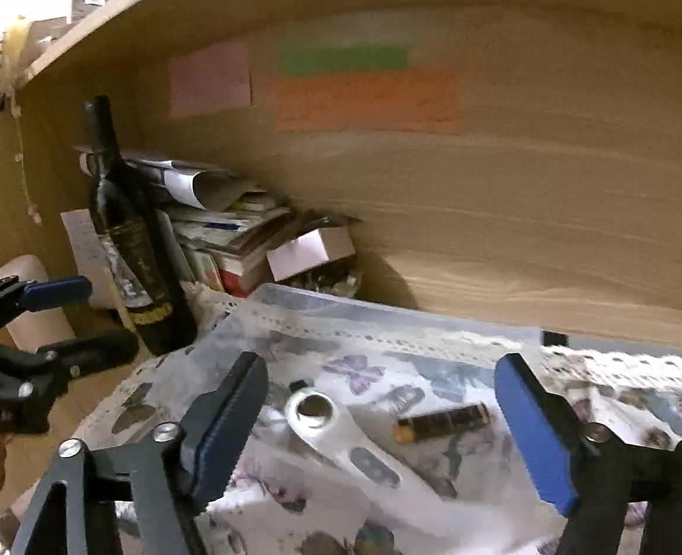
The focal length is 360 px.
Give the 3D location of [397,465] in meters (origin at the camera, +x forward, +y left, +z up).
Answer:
(0.227, -0.037, -0.132)

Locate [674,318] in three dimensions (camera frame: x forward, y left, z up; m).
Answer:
(0.284, -0.381, -0.052)

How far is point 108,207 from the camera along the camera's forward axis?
11.87 inches

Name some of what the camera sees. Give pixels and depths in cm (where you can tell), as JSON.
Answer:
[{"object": "small black-and-gold battery", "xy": [441, 421], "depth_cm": 26.2}, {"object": "dark wine bottle", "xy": [131, 243], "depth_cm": 31.8}, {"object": "clear plastic compartment box", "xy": [365, 313]}]

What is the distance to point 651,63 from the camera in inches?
7.39

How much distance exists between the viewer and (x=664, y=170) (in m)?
0.23

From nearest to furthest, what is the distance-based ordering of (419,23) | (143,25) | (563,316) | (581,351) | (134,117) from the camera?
(143,25) → (419,23) → (581,351) → (563,316) → (134,117)

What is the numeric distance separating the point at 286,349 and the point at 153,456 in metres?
0.31

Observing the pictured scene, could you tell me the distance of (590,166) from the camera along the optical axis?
0.882 feet

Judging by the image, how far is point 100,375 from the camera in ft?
1.18

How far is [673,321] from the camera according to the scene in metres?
0.29

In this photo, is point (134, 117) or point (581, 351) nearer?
point (581, 351)

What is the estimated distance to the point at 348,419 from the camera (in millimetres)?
251

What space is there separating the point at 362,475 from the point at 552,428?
0.18m

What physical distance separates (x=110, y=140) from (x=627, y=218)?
1.698 feet

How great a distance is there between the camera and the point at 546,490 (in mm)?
65

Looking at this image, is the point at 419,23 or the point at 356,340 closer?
the point at 419,23

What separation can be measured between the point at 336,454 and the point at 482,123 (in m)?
0.31
